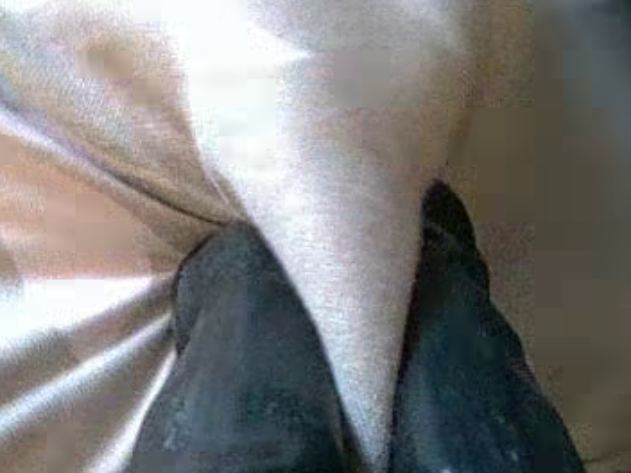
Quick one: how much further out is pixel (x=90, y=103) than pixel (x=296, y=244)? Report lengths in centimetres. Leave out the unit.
2.5

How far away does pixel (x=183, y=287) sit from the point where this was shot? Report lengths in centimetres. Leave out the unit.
7.3

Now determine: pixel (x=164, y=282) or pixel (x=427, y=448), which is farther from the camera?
pixel (x=164, y=282)

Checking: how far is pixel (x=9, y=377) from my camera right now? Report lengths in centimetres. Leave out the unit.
8.7

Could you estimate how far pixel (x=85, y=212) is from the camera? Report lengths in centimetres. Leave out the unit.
9.1

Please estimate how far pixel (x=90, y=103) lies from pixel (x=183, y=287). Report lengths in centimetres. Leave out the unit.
2.8

